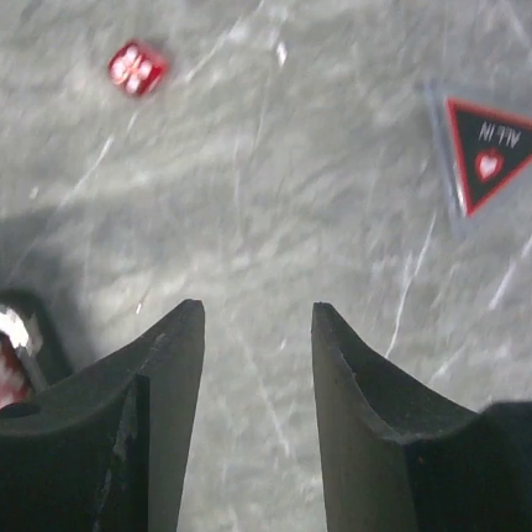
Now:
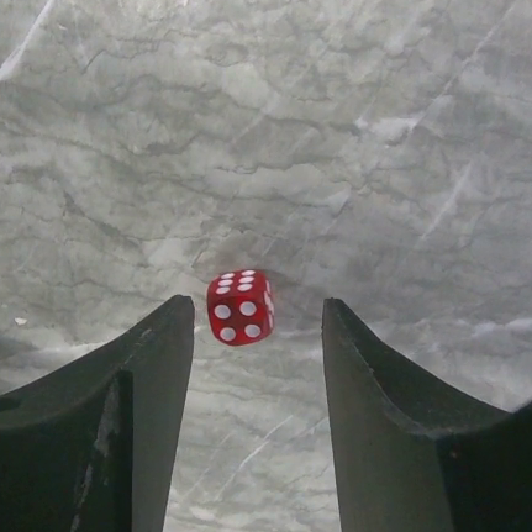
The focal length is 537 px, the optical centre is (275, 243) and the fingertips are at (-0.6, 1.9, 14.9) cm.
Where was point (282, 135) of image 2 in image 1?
out of view
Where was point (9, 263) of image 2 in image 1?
[2, 156]
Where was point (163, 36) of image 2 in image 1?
out of view
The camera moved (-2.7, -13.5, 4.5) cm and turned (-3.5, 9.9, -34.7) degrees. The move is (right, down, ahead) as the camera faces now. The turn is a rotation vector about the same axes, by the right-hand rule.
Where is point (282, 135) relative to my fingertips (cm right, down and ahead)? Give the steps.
Match in image 1: out of view, so can't triangulate
Depth ≈ 15.4 cm
Right of the camera = (x - centre x) · depth / focal length = (282 - 275) · 15.4 / 537 = 0.2 cm
Down from the camera = (y - centre y) · depth / focal length = (135 - 243) · 15.4 / 537 = -3.1 cm
Offset = (right, down, depth) - fingertips = (0.2, -3.1, 15.4) - (-0.6, 1.9, 14.9) = (0.8, -5.0, 0.5) cm
Between the fingers? no
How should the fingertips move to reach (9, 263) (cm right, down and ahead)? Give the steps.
Match in image 1: (2, 156)
Lens distortion: small
Without the rotation = (2, 156) rotated by (3.5, -9.9, 34.7) degrees = (-3, -74)
Disparity in y = -74 - 263 = -337 px
Pixels from centre = -74 - 243 = -317 px
Depth = (focal length · move down - pixels from centre · move ahead) / disparity = (537 · (-13.5) - (-317) · 4.5) / (-337) = (-7249.5 - (-1426.5)) / (-337) = -5823 / (-337) = 17.3 cm
Right of the camera = (x - centre x) · depth / focal length = (9 - 275) · 17.3 / 537 = -8.6 cm
Down from the camera = (y - centre y) · depth / focal length = (263 - 243) · 17.3 / 537 = 0.6 cm
Offset = (right, down, depth) - fingertips = (-8.6, 0.6, 17.3) - (-0.6, 1.9, 14.9) = (-8.0, -1.3, 2.4) cm
Between the fingers? no
